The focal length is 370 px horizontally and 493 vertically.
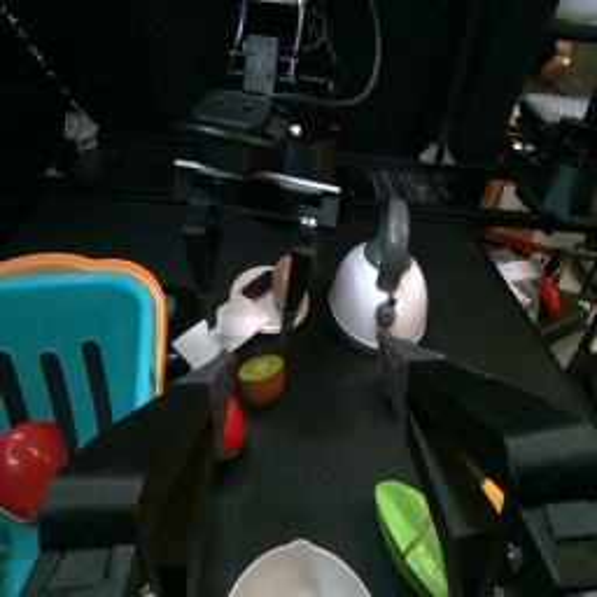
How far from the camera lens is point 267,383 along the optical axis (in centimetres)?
39.8

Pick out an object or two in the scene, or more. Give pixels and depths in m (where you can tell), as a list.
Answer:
- teal basket (82,353)
- white bowl (304,567): 0.286 m
- white kettle (378,288)
